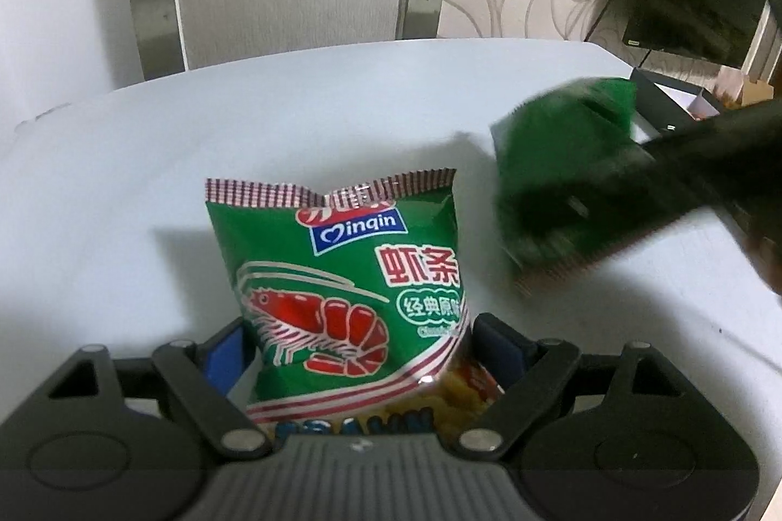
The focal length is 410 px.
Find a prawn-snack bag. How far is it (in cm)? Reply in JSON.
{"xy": [346, 281], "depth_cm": 11.3}
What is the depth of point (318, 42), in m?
0.458
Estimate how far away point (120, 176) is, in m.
0.235
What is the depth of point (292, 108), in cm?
30.0
